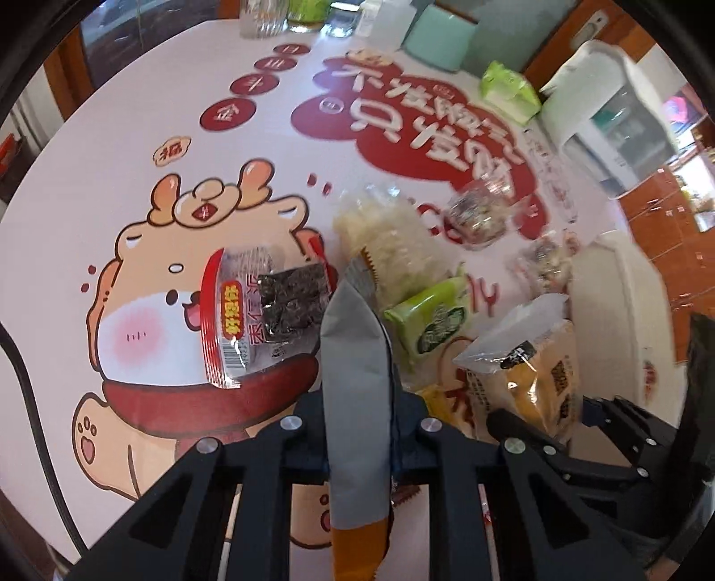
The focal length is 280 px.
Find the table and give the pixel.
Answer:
(90, 178)

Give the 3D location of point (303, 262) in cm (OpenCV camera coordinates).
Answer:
(-3.3, -2.6, 17.0)

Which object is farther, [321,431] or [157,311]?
[157,311]

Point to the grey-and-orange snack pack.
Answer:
(357, 402)

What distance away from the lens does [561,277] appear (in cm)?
20.0

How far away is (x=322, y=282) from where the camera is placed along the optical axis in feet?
0.497

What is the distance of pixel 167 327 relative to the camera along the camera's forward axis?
136mm

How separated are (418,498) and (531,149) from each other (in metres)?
0.483

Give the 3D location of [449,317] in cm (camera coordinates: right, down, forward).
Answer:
(5.5, 0.8, 15.5)

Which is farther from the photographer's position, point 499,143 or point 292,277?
point 499,143

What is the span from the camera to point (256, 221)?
0.170 metres

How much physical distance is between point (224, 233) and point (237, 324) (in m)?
0.067

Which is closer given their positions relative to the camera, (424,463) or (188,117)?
(424,463)

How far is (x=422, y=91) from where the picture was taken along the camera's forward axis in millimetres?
286

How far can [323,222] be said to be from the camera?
0.182 metres

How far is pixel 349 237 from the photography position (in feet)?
0.517

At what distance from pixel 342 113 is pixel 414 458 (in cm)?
28.3

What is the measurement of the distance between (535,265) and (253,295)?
9.00 inches

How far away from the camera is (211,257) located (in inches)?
5.84
